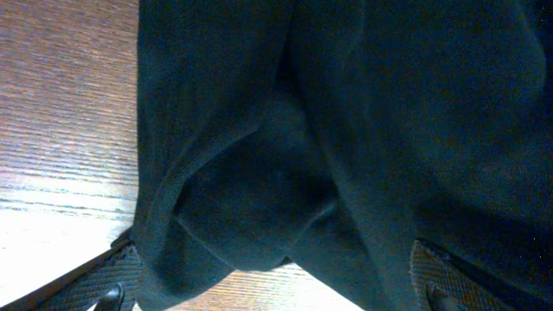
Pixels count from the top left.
Give the 3D distance separating the spot at pixel (181, 63) and the spot at pixel (238, 140).
[A] 6 cm [B] 4 cm
Answer:
B
Distance of the spot at pixel (52, 183) relative to the spot at pixel (316, 184)?
[A] 6 cm [B] 13 cm [C] 1 cm [D] 3 cm
Answer:
B
The spot at pixel (514, 253) vs the spot at pixel (238, 140): is the first one farther from the camera?
[A] Yes [B] No
Answer:
A
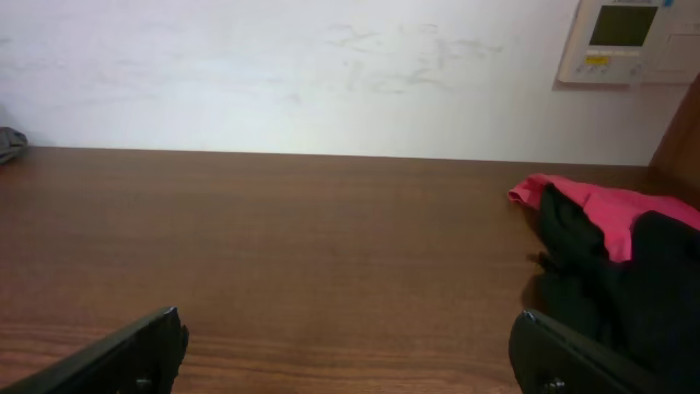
Give the 3D distance separating the spot at pixel (363, 111) and the spot at pixel (475, 55).
[A] 10 cm [B] 35 cm [C] 19 cm [D] 6 cm
Answer:
C
Distance of the spot at pixel (629, 66) relative to the spot at pixel (150, 97)?
[A] 213 cm [B] 128 cm [C] 76 cm [D] 357 cm
Answer:
C
The spot at pixel (159, 197) vs the spot at pixel (363, 111): is the first one farther from the camera?
[A] No [B] Yes
Answer:
A
